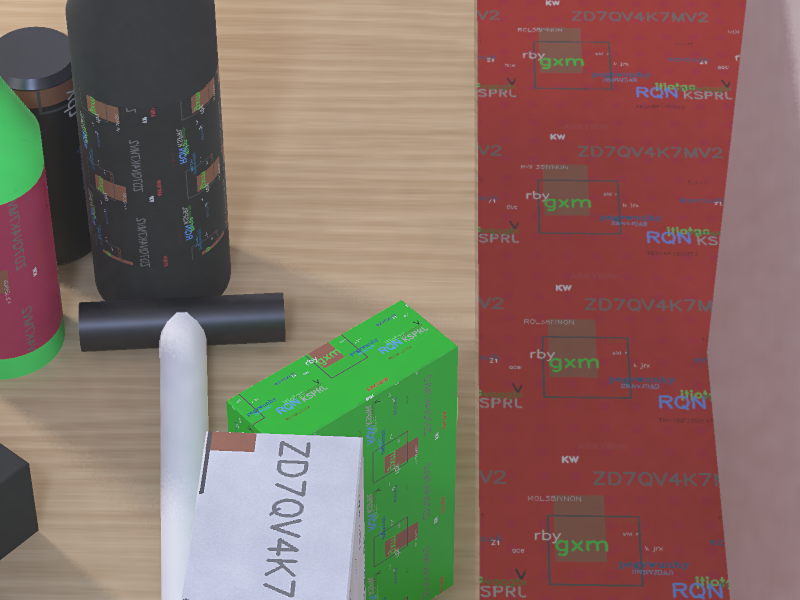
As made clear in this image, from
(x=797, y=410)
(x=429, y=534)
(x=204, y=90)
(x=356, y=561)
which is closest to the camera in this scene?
(x=356, y=561)

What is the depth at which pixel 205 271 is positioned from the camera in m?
1.431

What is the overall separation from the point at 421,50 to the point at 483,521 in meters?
0.697

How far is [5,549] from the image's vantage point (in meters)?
1.315

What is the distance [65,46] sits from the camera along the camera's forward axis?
140.0 centimetres

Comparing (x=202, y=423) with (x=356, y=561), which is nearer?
(x=356, y=561)

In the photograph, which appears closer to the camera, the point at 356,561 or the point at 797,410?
the point at 356,561

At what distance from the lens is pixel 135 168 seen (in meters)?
1.366

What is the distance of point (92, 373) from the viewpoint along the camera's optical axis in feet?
4.632

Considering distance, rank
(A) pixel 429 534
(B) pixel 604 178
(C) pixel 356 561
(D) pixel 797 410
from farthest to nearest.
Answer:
(B) pixel 604 178 → (D) pixel 797 410 → (A) pixel 429 534 → (C) pixel 356 561

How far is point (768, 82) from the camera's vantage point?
194.7 cm

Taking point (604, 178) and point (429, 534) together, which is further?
point (604, 178)

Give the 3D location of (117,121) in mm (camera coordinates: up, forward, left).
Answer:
(91, 1346, 144)

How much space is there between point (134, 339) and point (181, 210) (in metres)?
0.076

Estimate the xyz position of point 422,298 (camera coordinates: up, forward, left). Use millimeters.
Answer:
(1, 1454, -12)

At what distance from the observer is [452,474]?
1.246m

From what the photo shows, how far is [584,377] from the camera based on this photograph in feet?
7.685

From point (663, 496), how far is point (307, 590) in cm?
125.3

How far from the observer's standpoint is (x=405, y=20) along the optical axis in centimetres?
163.5

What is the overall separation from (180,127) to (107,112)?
0.038 meters

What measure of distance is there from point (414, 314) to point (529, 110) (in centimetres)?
142.7

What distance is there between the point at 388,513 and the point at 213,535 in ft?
0.670

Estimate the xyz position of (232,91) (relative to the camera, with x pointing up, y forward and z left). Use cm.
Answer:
(12.6, 158.5, 10.1)
